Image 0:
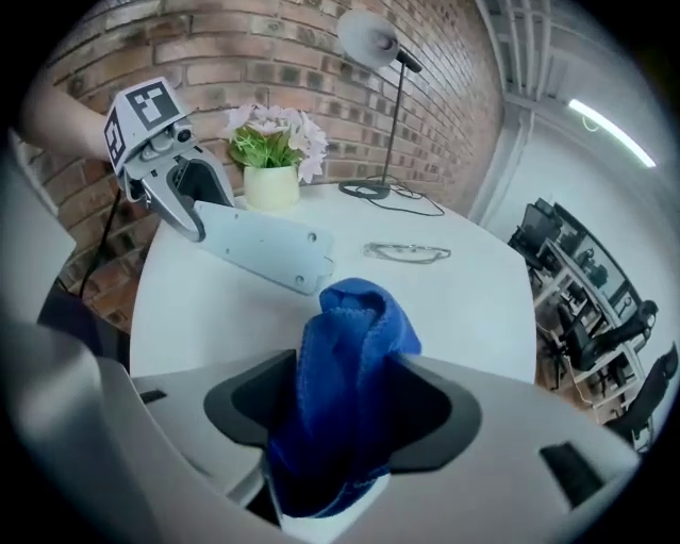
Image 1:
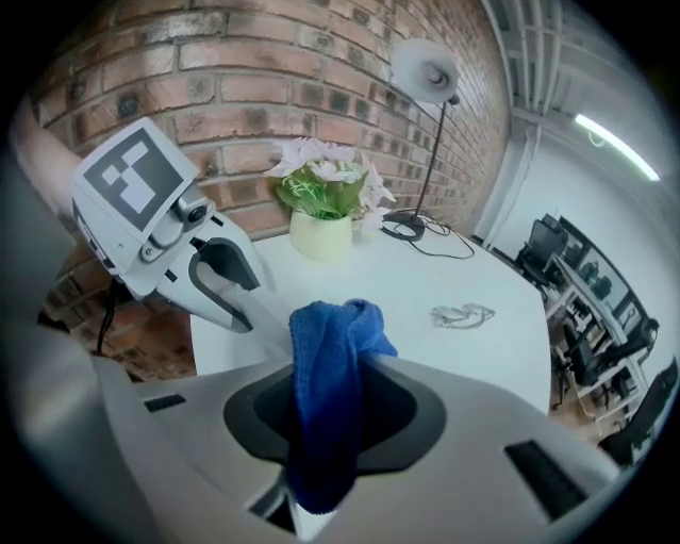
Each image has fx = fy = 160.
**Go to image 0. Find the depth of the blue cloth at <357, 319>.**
Its depth is about 91 mm.

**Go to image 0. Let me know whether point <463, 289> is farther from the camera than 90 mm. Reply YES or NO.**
YES.

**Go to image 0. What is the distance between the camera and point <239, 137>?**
The camera is 200 mm from point <239, 137>.

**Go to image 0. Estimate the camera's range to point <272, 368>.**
Roughly 66 mm.

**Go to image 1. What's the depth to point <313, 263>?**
About 283 mm.

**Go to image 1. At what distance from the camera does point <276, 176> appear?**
The camera is 211 mm from point <276, 176>.

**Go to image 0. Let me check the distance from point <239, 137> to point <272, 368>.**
My estimate is 341 mm.

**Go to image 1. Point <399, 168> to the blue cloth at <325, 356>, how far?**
Roughly 570 mm in a straight line.

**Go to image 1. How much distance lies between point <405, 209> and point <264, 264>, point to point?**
Straight line: 586 mm.

